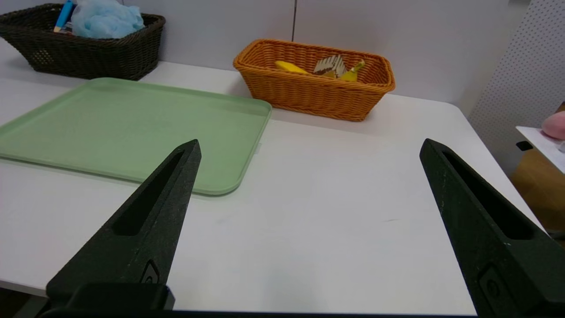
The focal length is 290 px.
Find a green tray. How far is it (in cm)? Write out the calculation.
Position in the image: (107, 130)
Opposite edges: (23, 115), (254, 150)
Apparent size = √((254 − 23)² + (150 − 115)²) = 234 px
Actual size ≈ 37.4 cm
Distance from the camera = focal length × actual size ÷ apparent size = 290 × 37.4 ÷ 234 = 46.4 cm
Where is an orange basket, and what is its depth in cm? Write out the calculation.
Position in the image: (318, 95)
Opposite edges: (237, 69), (389, 91)
Apparent size = √((389 − 237)² + (91 − 69)²) = 154 px
Actual size ≈ 26.0 cm
Distance from the camera = focal length × actual size ÷ apparent size = 290 × 26.0 ÷ 154 = 49.0 cm
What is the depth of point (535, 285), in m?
0.065
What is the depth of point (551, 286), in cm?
6.5
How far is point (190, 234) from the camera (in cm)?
31.3
